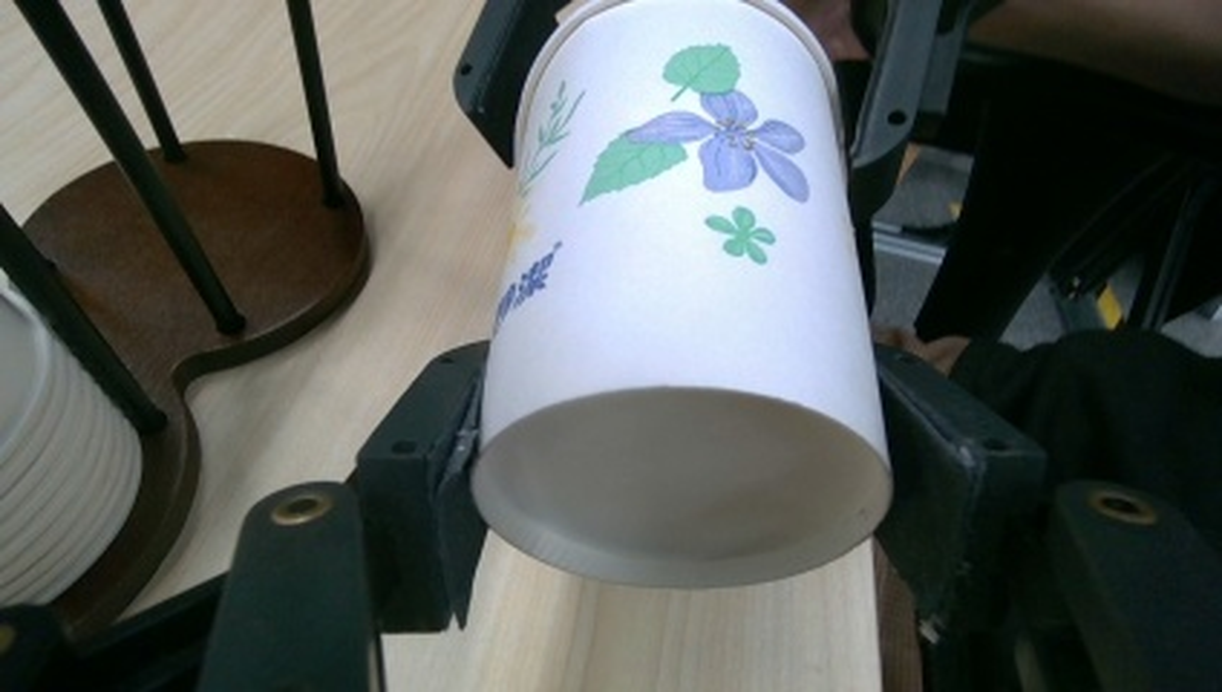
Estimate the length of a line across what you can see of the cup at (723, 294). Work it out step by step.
Actual size ≈ 4.3 cm
Endpoints: (502, 294), (860, 294)
Apparent size = 860 − 502 = 358 px
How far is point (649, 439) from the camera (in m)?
0.06
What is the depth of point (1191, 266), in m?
1.11
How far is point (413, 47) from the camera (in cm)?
33.1
